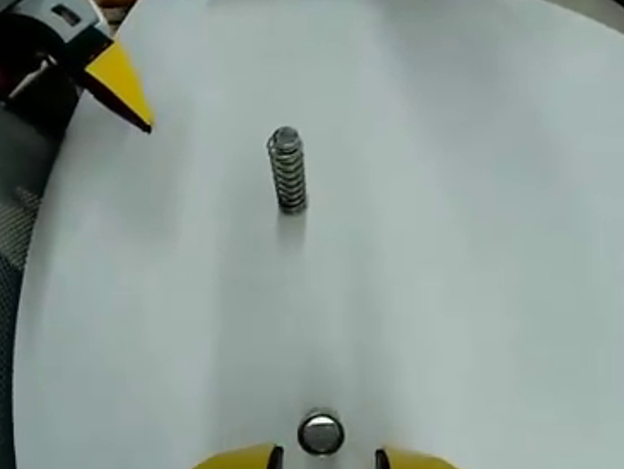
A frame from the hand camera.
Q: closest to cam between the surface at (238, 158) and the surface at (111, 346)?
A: surface at (111, 346)
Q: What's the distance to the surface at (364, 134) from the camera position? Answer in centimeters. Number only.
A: 23.2
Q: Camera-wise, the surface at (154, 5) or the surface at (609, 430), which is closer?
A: surface at (609, 430)
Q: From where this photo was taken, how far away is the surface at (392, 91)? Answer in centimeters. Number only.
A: 25.2
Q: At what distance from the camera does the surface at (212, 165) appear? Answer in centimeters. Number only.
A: 22.2
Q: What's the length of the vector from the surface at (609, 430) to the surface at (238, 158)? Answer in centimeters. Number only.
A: 29.2
